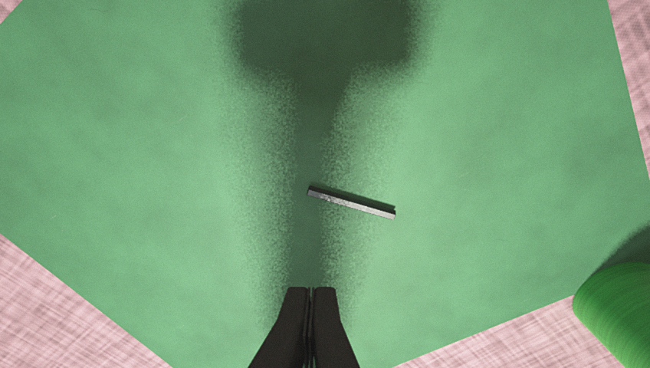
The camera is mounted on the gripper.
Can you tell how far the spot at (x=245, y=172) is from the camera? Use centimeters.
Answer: Looks like 23.2 centimeters.
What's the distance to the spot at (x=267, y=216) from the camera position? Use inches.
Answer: The camera is 9.8 inches from the spot at (x=267, y=216).
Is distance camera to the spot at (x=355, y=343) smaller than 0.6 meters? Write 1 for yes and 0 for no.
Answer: 1
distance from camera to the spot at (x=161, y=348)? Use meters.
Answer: Maybe 0.316 meters.
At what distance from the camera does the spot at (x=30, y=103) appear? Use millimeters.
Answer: Looks like 213 millimeters.
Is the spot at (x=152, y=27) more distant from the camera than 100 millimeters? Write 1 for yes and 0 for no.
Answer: 1
